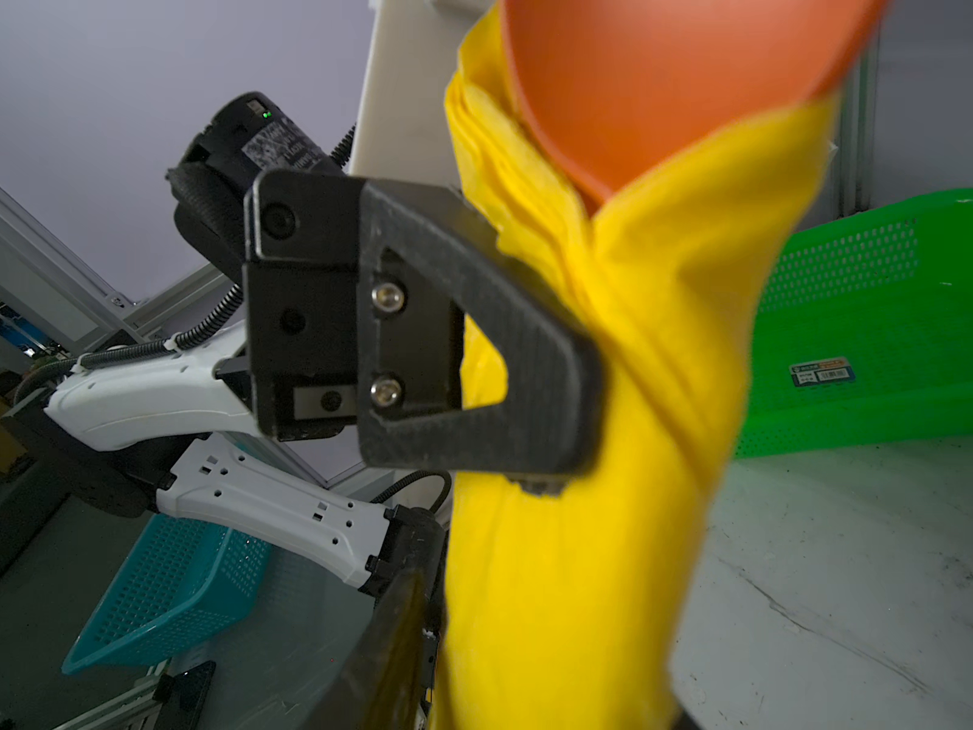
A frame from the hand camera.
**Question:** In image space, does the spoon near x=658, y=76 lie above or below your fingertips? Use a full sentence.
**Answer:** In the photo, the spoon near x=658, y=76 is above the fingertips.

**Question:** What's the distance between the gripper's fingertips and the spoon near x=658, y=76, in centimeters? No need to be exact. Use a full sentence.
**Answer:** Measured at the fingertips, my distance to the spoon near x=658, y=76 is 10 cm.

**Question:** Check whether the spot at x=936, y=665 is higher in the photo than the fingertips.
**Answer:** No.

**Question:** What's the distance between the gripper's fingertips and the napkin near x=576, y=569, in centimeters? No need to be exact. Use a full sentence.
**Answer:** Measured at the fingertips, my distance to the napkin near x=576, y=569 is 5 cm.

